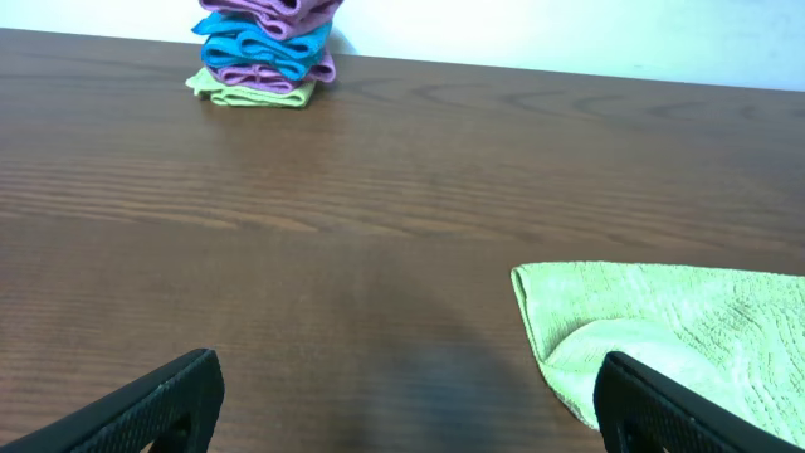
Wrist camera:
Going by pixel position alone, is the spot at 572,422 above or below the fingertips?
Below
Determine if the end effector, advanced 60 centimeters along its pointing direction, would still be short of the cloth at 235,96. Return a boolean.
False
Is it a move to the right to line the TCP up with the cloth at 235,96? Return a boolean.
False
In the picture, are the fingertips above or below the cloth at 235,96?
Below
